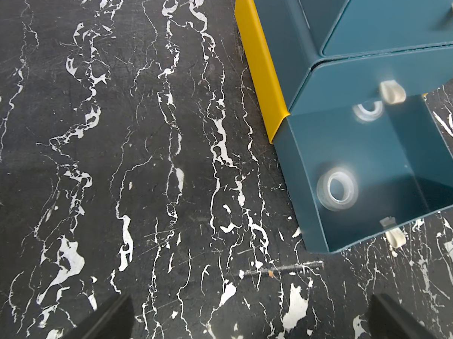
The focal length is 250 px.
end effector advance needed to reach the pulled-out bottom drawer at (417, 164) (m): 0.237
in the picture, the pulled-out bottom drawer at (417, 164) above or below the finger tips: above
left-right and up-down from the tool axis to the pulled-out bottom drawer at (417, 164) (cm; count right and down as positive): [+22.1, +6.2]
